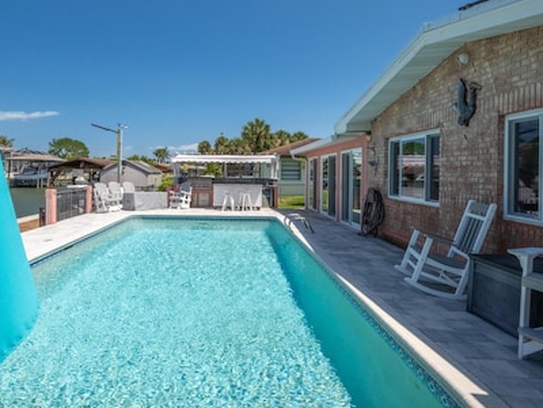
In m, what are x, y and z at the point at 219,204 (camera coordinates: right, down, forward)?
(-2.72, 0.01, 19.15)

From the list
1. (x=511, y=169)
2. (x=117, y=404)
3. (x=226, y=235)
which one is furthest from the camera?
(x=226, y=235)

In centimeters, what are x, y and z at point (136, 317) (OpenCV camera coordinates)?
(-209, 173, 575)

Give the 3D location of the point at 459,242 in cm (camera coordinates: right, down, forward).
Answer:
(307, 61, 692)

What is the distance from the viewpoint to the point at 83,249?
32.3 ft

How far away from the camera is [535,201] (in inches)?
241

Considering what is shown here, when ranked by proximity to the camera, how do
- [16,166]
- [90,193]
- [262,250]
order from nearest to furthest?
[262,250] → [90,193] → [16,166]

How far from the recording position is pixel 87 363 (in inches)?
171

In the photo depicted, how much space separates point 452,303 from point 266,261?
440cm

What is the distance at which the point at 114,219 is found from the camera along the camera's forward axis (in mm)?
13846

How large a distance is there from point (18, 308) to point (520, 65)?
704 centimetres

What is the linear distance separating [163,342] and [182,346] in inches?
11.0

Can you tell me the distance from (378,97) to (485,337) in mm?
6647

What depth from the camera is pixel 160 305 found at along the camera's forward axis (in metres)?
6.32

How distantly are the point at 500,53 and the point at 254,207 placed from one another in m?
13.6

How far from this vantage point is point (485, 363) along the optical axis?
4135 mm

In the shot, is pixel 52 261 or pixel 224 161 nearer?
pixel 52 261

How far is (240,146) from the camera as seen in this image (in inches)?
1689

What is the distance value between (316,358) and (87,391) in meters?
2.63

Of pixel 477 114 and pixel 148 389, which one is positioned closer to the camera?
pixel 148 389

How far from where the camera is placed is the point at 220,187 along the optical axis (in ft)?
62.2

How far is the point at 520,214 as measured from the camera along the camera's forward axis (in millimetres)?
6425
